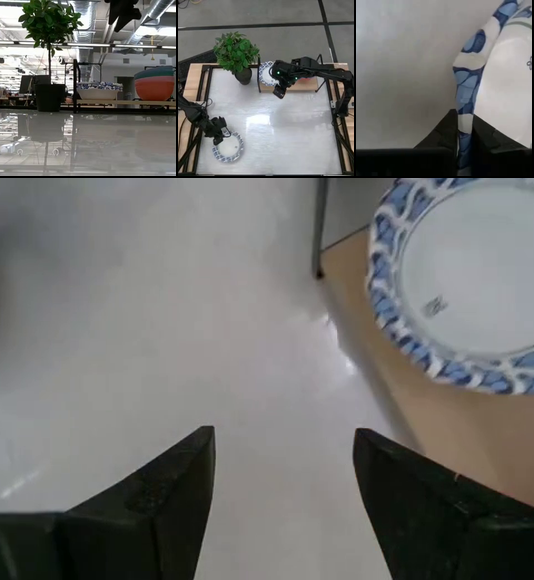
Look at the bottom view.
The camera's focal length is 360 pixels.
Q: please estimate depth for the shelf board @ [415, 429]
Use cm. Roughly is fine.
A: 31 cm
